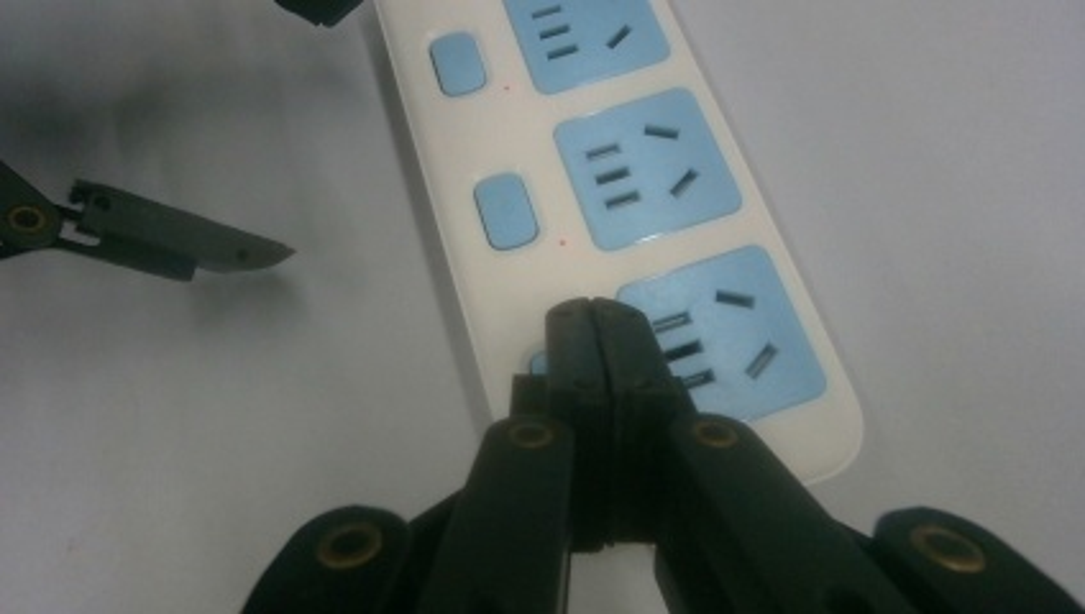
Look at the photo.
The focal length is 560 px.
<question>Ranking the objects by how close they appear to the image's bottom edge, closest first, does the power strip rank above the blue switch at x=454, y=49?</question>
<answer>Yes</answer>
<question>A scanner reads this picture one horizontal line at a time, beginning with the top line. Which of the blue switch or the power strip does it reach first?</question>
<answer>The blue switch</answer>
